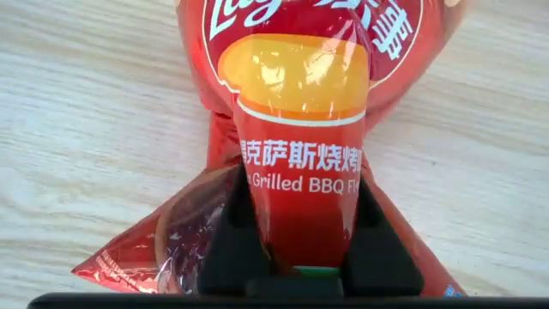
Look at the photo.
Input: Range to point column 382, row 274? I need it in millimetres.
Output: 68 millimetres.
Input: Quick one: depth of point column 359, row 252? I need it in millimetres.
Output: Its depth is about 74 millimetres.
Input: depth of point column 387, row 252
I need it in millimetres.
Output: Somewhere near 73 millimetres.
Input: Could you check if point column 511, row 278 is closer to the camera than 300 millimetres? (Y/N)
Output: Y
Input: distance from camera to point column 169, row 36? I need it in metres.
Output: 0.18 metres or so.
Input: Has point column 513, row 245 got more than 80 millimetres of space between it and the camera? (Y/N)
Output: Y
